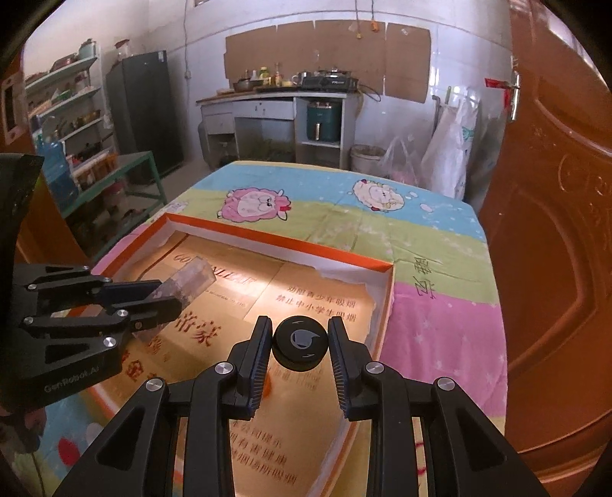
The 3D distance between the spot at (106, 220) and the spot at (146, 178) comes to 85.9 cm.
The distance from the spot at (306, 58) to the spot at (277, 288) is 203.7 cm.
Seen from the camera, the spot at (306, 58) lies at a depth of 138.6 cm.
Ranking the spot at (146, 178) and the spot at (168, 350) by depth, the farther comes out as the spot at (146, 178).
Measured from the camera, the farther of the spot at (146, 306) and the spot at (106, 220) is the spot at (106, 220).
